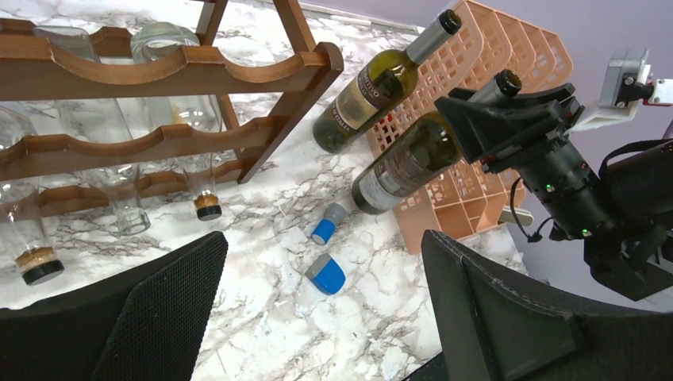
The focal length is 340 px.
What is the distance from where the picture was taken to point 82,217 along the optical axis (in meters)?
0.384

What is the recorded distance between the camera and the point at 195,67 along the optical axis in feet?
0.767

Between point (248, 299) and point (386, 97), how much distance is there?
1.083 ft

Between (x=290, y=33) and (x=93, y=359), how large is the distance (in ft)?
1.065

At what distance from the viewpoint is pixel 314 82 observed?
1.028 ft

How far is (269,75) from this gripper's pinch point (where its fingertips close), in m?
0.187

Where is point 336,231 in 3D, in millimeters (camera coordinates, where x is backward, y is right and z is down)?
(-561, -6, 60)

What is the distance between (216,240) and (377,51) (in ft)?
2.515

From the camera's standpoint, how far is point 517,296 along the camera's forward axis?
7.9cm

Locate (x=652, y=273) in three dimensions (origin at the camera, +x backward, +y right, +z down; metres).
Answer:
(-0.329, 0.303, 0.077)

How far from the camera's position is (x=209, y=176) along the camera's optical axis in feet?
1.391

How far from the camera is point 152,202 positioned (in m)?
0.429

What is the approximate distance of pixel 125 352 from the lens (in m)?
0.077

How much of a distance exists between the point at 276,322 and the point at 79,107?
1.207 feet

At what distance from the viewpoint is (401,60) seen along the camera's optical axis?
1.488 feet

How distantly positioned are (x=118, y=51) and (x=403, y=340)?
1.961 ft

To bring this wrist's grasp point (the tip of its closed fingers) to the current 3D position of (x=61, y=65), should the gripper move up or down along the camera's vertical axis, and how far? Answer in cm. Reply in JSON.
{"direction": "up", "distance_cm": 9.0}

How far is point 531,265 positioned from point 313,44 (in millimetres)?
804

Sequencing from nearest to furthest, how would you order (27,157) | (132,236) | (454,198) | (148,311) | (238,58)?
1. (148,311)
2. (27,157)
3. (132,236)
4. (238,58)
5. (454,198)

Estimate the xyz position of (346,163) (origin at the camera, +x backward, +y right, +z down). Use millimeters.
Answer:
(-626, 12, -55)

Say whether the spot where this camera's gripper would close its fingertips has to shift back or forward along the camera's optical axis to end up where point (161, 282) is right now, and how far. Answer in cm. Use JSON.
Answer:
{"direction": "back", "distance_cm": 5.7}

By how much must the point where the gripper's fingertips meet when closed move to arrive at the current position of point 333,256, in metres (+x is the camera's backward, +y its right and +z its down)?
(-0.393, -0.002, 0.079)

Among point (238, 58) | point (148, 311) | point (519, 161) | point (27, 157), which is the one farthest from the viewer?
point (238, 58)

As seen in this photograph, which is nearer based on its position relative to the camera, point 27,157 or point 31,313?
point 31,313

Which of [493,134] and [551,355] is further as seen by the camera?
[493,134]

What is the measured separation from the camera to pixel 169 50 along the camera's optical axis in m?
0.423

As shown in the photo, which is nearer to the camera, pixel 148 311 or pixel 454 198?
pixel 148 311
